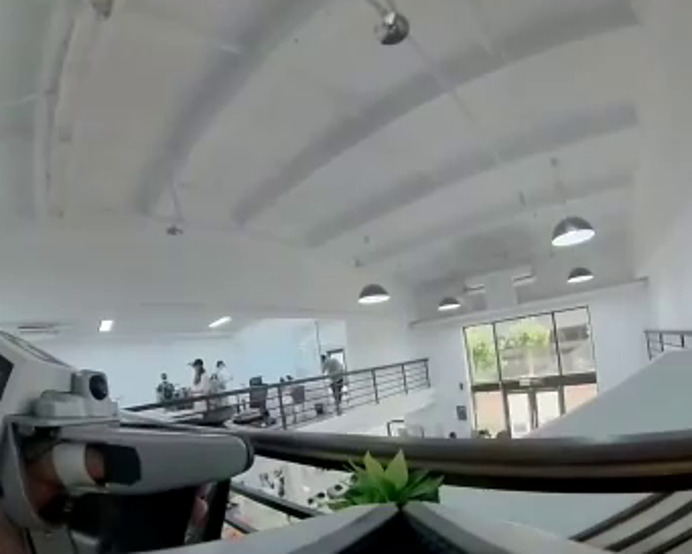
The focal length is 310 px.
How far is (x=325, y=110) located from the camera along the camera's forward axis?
336.4 centimetres

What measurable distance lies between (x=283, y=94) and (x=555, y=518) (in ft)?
14.131

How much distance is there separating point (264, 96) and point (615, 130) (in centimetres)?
402.2

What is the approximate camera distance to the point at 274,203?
15.721 feet

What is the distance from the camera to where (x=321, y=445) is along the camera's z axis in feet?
2.196

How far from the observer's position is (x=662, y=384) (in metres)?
1.088

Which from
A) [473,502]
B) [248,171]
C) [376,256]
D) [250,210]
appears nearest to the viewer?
[473,502]

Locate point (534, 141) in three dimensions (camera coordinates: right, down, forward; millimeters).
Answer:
(2405, -1950, 3639)

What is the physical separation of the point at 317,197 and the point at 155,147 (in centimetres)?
235.7

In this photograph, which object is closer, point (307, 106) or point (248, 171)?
point (307, 106)

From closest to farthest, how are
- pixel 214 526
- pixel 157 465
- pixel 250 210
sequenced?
pixel 157 465
pixel 214 526
pixel 250 210

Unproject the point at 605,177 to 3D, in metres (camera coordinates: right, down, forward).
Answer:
(4.005, -1.849, 3.939)

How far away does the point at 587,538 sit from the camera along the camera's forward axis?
1.071m

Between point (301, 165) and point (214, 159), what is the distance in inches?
43.01

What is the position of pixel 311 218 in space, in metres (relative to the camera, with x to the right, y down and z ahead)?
(-0.591, -1.005, 5.424)

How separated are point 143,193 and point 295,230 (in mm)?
2518

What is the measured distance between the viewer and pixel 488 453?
1.322 ft

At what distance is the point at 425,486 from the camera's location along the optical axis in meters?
0.383

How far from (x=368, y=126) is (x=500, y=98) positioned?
150.5 cm

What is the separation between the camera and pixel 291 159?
4.071 m

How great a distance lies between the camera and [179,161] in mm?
3612

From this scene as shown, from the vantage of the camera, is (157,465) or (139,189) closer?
(157,465)

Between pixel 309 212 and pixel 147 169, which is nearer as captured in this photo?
pixel 147 169
